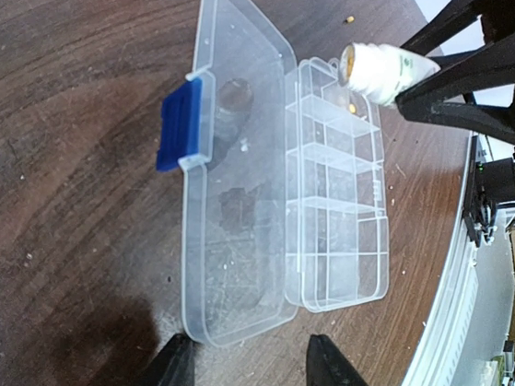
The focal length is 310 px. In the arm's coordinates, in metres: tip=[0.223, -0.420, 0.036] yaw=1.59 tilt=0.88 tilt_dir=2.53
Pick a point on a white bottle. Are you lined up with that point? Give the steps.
White bottle: pixel (375, 71)
Where the gripper would land if it went straight down: (224, 340)
Error right in the picture ≈ 0.048 m
Error up in the picture ≈ 0.110 m
Picture right, in the arm's axes = (cos(yaw), sin(yaw)) = (cos(1.59), sin(1.59)) = (-0.019, 1.000)
Picture up, in the arm's axes = (-sin(yaw), cos(yaw)) = (-1.000, -0.019)
Move = error right × picture right + error up × picture up = 0.048 × (-0.019, 1.000) + 0.110 × (-1.000, -0.019) = (-0.111, 0.046) m
New position = tip + move = (0.223, -0.420) + (-0.111, 0.046) = (0.112, -0.374) m
Distance to move = √((-0.111)² + 0.046²) = 0.120 m
Lined up (within 0.02 m)? 0.120 ≥ 0.02, so no
